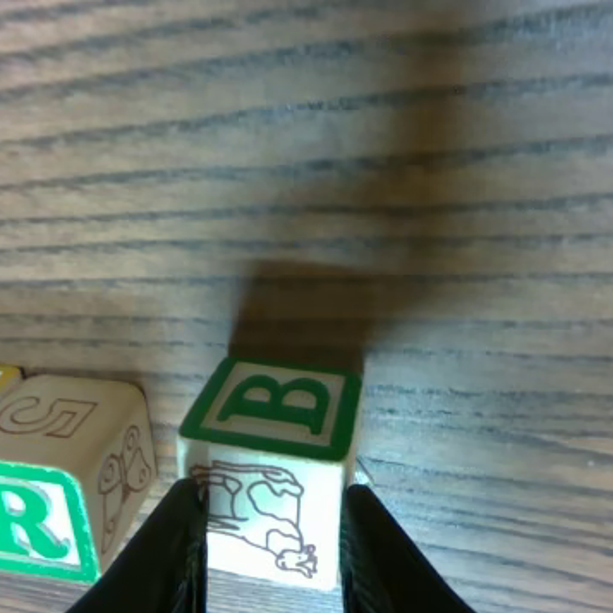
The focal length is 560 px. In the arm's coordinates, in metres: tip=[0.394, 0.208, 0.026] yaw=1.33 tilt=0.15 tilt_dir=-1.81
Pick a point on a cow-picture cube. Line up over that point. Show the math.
Cow-picture cube: pixel (268, 423)
Going straight down, the gripper lands at: (287, 511)
Offset right in the image ≈ -0.005 m
Offset up in the image ≈ 0.012 m
Image right, in the arm's axes = (cos(yaw), sin(yaw)) = (cos(1.33), sin(1.33)) = (0.238, 0.971)
Image up, in the arm's axes = (-sin(yaw), cos(yaw)) = (-0.971, 0.238)
Move = offset right · image right + offset up · image up = -0.005 · (0.238, 0.971) + 0.012 · (-0.971, 0.238) = (-0.013, -0.002) m
Goal = tip + move = (0.394, 0.208) + (-0.013, -0.002) = (0.381, 0.206) m
Length of the move = √((-0.013)² + (-0.002)²) = 0.013 m
Lined up already (within 0.02 m)? 0.013 < 0.02, so yes
